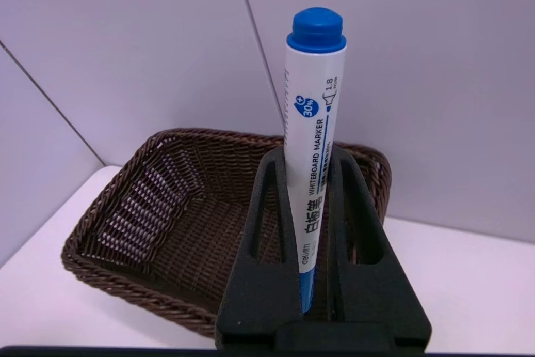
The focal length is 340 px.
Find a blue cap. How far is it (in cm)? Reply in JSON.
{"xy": [315, 37], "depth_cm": 8.9}
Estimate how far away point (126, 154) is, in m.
0.550
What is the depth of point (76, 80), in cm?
44.5
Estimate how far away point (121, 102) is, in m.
0.440
